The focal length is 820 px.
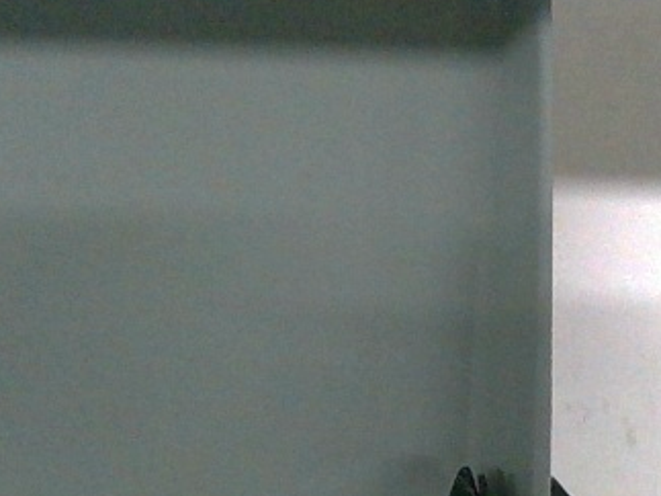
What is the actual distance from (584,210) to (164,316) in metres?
0.169

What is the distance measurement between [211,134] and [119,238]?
0.024 metres

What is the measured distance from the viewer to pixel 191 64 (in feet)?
0.509

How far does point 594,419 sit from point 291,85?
0.123 meters

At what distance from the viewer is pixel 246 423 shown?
0.114 metres

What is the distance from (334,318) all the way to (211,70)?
0.189 feet

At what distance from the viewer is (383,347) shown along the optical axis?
117mm

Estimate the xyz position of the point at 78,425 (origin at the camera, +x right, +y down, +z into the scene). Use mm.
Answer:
(-35, 25, 118)

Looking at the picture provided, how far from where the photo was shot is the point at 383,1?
0.157 metres

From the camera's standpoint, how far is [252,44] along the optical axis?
0.156 metres

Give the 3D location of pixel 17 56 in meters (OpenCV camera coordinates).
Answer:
(-0.058, -0.035, 0.163)

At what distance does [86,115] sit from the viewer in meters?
0.152

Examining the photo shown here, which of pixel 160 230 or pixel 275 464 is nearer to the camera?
pixel 275 464

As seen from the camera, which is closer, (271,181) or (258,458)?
(258,458)

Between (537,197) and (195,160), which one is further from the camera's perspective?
(195,160)

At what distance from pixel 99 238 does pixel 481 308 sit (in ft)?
0.205

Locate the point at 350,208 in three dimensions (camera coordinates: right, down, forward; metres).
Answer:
(0.003, -0.006, 0.132)

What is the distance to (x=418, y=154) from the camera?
0.136 metres

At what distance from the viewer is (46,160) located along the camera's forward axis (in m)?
0.147

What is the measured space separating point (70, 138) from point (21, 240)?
2.2 centimetres

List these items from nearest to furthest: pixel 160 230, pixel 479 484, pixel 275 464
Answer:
pixel 479 484, pixel 275 464, pixel 160 230

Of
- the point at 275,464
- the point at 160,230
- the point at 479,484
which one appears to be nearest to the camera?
the point at 479,484

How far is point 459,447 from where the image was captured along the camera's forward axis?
0.346 ft
